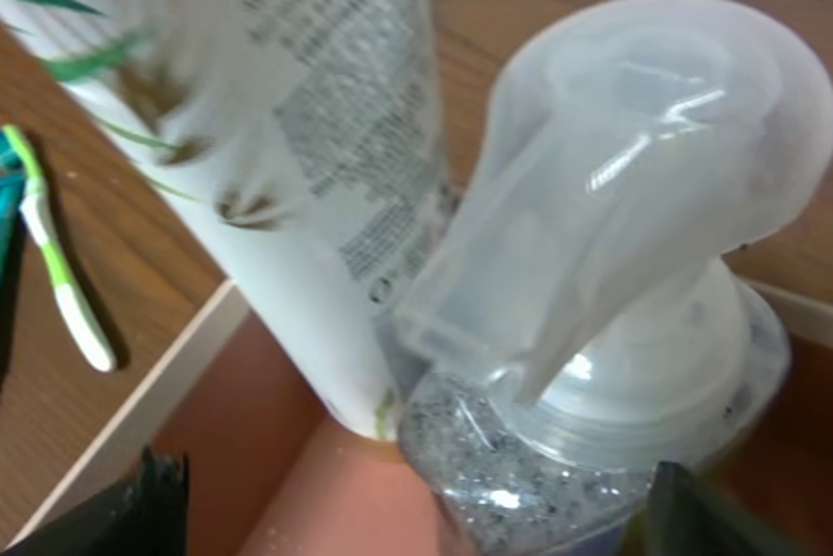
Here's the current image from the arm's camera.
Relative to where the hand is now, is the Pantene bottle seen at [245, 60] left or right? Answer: Left, judging by the image.
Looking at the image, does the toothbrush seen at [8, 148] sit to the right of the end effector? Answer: Nope.
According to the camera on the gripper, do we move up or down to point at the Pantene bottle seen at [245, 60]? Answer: Needs to go up.
